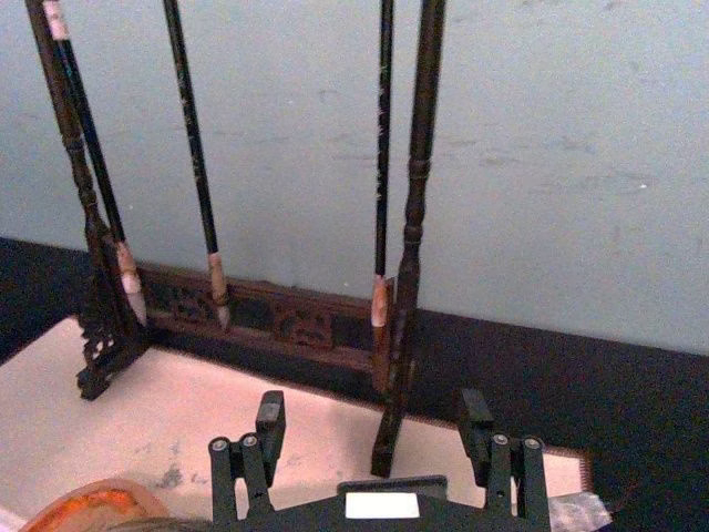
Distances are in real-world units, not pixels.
Euclidean distance the point at (285, 257) to the point at (460, 263):
19.8cm
camera depth of the point at (460, 263):
44.1cm
range the point at (187, 24) to the point at (135, 458):
38.2cm
range to the point at (420, 57):
21.5cm
